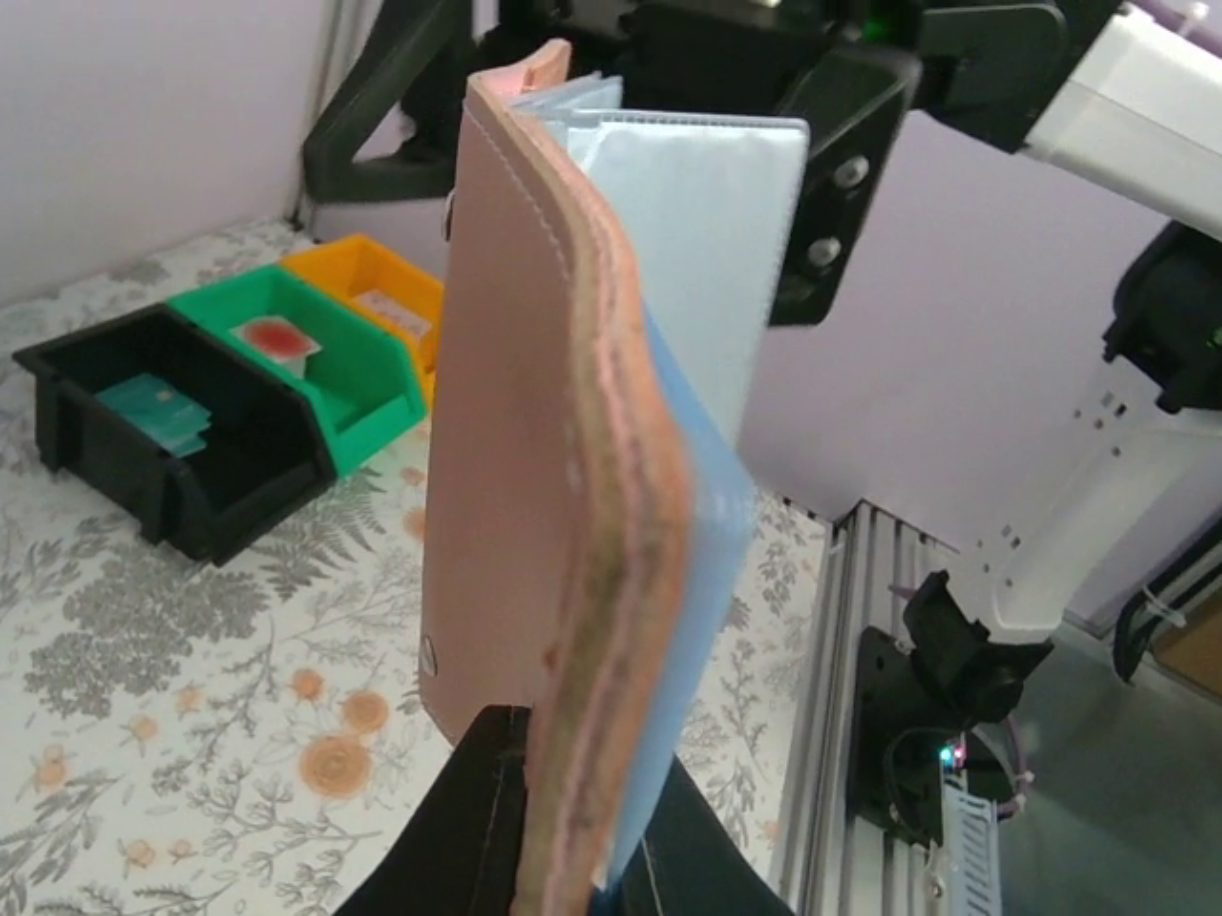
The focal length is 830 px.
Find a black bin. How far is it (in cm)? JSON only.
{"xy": [252, 458], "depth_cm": 61.6}
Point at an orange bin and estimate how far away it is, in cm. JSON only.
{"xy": [354, 268], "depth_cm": 79.2}
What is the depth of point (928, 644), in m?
0.589
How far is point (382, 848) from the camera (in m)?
0.446
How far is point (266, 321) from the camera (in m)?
0.698
